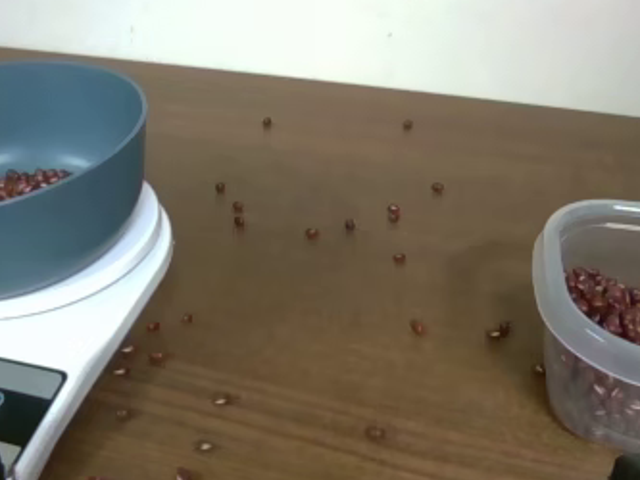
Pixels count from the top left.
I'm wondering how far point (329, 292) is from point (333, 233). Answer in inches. Best guess: 2.4 inches.
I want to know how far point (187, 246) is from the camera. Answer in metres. About 0.402 metres.
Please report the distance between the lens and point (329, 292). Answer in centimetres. 36.9 centimetres.
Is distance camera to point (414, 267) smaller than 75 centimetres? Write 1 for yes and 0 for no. 1
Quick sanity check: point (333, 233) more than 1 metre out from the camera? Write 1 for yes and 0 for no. 0
